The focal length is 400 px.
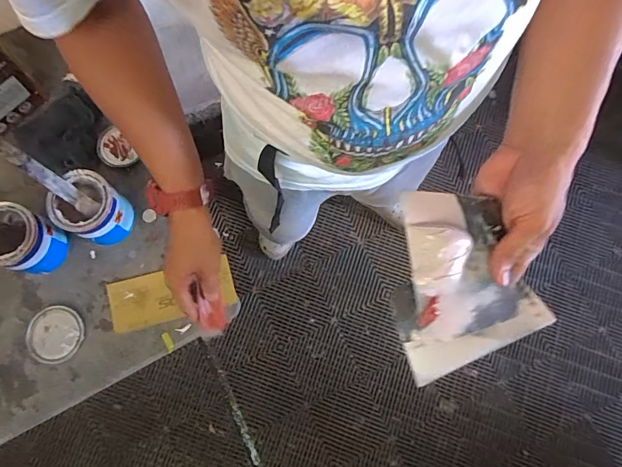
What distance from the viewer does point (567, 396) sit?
1.438m

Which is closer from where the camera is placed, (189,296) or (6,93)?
(189,296)

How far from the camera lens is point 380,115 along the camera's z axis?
1.150 ft

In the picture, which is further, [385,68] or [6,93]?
[6,93]

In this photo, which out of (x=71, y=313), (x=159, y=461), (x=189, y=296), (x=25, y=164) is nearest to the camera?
(x=189, y=296)

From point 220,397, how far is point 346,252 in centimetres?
63.7

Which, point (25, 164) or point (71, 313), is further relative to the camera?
point (71, 313)

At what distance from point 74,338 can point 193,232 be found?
0.405m

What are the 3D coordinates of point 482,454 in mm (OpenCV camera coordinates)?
(546, 711, 1361)

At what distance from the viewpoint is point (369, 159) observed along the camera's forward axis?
41.6cm

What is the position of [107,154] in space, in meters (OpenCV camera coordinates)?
(-0.410, -0.159, 0.777)

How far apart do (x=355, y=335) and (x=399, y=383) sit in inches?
8.20

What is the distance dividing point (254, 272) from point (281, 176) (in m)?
0.866

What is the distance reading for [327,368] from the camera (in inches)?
52.78

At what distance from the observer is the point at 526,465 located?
135.7 centimetres

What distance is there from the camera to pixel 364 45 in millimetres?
294

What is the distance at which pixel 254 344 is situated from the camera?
1.349 m

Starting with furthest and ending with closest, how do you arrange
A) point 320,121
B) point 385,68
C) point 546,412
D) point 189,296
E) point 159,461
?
point 546,412, point 159,461, point 189,296, point 320,121, point 385,68

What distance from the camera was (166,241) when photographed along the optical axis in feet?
2.477

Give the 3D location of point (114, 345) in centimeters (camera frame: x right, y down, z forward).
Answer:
(-35.7, 20.4, 70.3)

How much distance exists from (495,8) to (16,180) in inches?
33.57

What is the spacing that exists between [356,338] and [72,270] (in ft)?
3.006

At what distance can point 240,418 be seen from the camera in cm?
127.8
